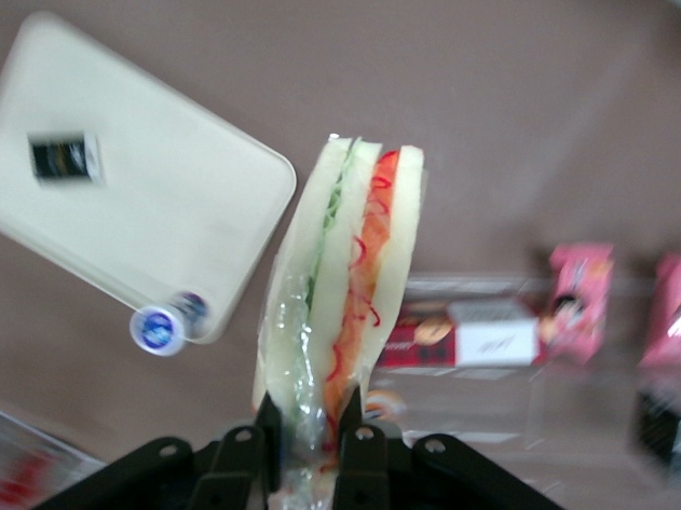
(1) Tell me the distance from the camera to the sandwich at (x=344, y=288). Report lengths in millimeters. Digits only.
Solution: 156
(2) Give me the direct distance from the sandwich at (x=344, y=288) to the spot at (x=629, y=272). Report lengths in millimeters. Digits only.
Solution: 477
(3) Using depth, how far is the spot at (x=395, y=32) from the spot at (x=26, y=270)? Report lengths in millimeters. Digits only.
Solution: 562
(4) Estimate the distance from the camera to the spot at (x=26, y=270). Report lengths in millimeters. Digits only.
Solution: 553
(5) Report the depth value at the spot at (x=208, y=407). Report lengths in millimeters. Digits only.
Solution: 558
(6) the spot at (x=122, y=460) or the spot at (x=46, y=290) nearer to camera
Solution: spot at (x=122, y=460)
